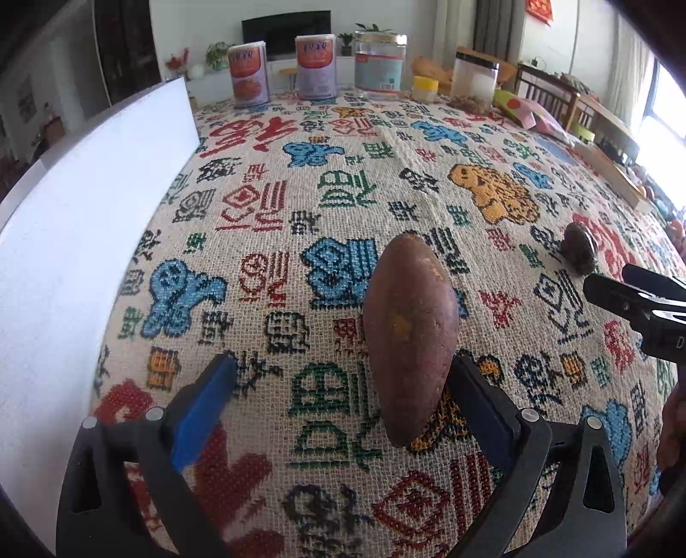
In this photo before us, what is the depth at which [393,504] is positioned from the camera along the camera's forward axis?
7.7cm

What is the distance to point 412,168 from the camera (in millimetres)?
212

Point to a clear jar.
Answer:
[379, 65]

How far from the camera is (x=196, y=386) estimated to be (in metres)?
0.081

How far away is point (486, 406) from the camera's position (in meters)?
0.074

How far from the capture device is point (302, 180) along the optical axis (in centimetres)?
20.1

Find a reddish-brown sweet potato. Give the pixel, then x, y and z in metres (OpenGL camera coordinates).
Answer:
(409,338), at (0.024, -0.018, -0.087)

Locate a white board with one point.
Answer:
(85, 215)

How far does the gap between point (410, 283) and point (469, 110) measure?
465mm

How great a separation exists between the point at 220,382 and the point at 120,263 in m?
0.131

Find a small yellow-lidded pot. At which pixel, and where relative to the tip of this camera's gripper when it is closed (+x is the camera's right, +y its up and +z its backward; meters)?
(425, 87), offset (0.149, 0.378, -0.221)

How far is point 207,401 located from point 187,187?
0.205 metres

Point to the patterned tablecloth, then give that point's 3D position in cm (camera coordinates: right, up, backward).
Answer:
[343,193], at (0.3, 6.7, -19.0)

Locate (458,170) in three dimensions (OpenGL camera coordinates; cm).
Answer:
(11.3, 10.9, -21.8)

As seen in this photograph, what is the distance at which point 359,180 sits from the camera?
20.1cm

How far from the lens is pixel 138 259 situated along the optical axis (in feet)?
0.504

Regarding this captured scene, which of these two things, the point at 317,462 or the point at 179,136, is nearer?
the point at 317,462

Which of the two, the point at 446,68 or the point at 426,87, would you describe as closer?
the point at 426,87

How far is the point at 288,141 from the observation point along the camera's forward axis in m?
0.250

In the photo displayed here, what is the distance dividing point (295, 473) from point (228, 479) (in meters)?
0.030

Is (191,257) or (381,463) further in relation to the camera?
(191,257)

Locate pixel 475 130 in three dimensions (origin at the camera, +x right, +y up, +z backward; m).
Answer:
(0.198, 0.224, -0.302)
